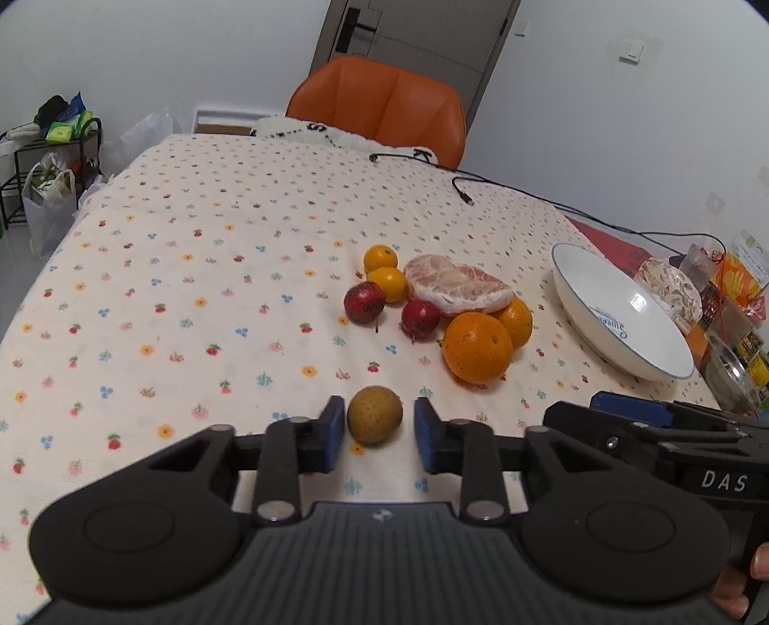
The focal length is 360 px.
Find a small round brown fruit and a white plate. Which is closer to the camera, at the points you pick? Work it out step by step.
Small round brown fruit: pixel (375, 411), depth: about 15.5 cm
White plate: pixel (613, 311), depth: about 36.0 cm
Comparison: 15.5 < 36.0
Answer: small round brown fruit
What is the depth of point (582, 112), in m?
1.025
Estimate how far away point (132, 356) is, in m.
0.153
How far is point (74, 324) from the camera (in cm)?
14.9
